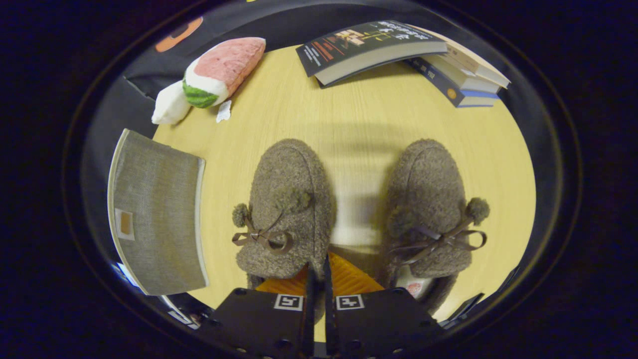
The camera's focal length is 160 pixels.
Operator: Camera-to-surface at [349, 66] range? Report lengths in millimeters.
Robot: 172 mm
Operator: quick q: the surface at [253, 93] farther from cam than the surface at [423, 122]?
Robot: yes
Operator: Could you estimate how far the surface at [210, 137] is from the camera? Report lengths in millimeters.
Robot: 239 mm
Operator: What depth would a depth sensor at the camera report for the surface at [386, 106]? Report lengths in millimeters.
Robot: 191 mm
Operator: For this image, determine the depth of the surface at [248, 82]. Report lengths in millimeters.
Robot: 267 mm
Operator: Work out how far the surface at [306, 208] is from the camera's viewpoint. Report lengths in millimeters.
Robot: 115 mm
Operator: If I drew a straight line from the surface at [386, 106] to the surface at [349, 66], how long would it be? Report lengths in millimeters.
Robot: 91 mm
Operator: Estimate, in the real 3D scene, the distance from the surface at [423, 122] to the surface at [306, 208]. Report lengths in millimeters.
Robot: 199 mm
